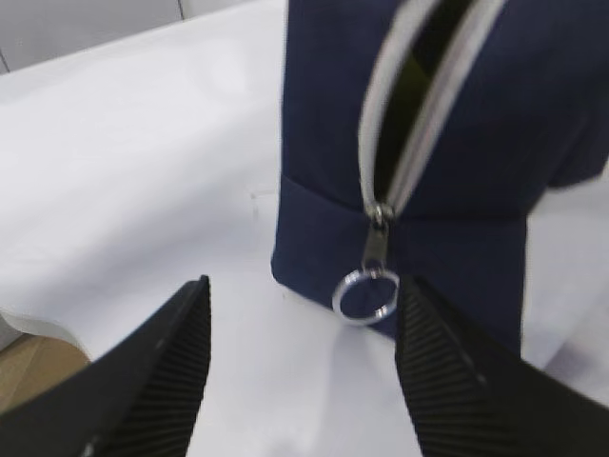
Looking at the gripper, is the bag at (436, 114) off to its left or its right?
Right.
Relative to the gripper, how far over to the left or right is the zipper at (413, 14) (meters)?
0.030 m right.
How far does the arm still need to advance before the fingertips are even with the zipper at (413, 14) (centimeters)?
3.5 cm.
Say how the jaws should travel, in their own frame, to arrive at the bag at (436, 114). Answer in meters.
0.042 m right; 0.041 m up; 0.042 m forward.
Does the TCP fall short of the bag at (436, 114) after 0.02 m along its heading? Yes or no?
Yes.
